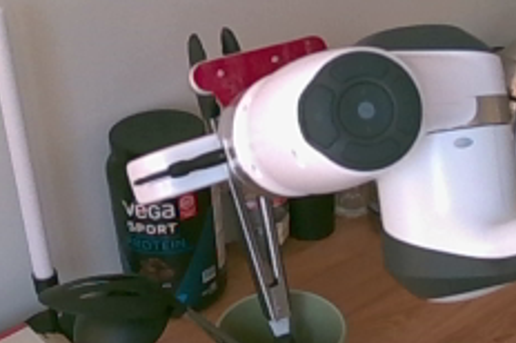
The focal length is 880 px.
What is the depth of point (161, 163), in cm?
64.1
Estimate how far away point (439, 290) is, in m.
0.583
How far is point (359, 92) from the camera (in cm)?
50.1
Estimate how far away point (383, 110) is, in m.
0.504
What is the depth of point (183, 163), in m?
0.628
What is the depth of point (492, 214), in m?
0.560
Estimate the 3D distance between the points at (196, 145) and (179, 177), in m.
0.032
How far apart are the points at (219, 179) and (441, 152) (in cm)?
17.9
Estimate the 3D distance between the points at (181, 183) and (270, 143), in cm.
13.2
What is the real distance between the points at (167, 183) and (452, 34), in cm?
23.0
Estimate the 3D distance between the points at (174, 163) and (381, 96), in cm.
18.8
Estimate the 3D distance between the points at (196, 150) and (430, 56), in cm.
19.3
